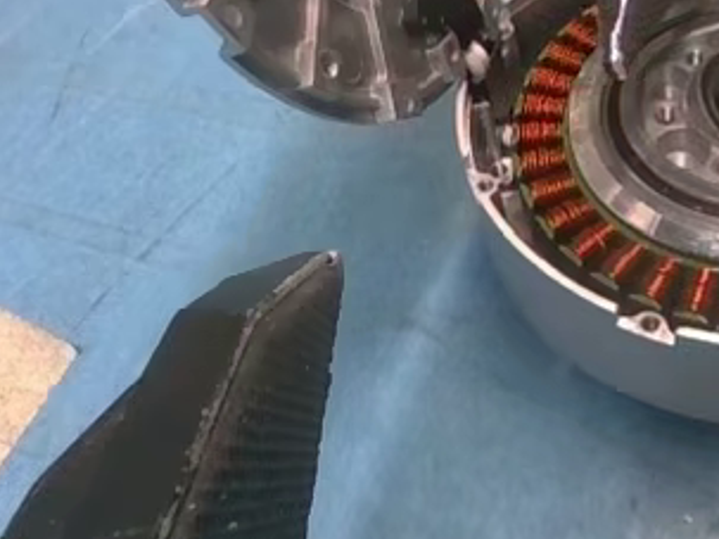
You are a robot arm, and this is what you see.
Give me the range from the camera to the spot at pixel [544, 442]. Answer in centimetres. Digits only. 15
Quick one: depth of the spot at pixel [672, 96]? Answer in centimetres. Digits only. 14
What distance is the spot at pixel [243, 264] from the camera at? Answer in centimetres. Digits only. 18
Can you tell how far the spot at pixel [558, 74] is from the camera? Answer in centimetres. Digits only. 15
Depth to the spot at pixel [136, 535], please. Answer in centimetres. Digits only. 7
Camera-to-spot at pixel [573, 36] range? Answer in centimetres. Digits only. 15
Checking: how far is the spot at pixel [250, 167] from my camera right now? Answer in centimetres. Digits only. 20
